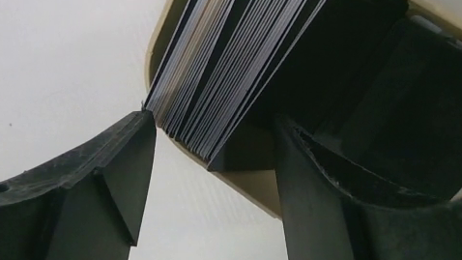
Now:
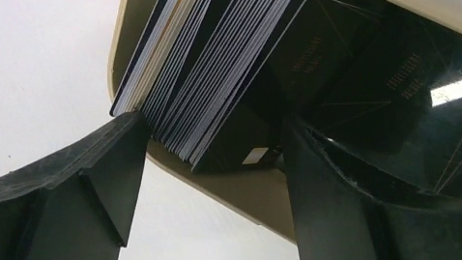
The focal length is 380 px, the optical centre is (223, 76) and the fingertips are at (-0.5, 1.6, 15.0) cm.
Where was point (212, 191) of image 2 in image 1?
[235, 183]
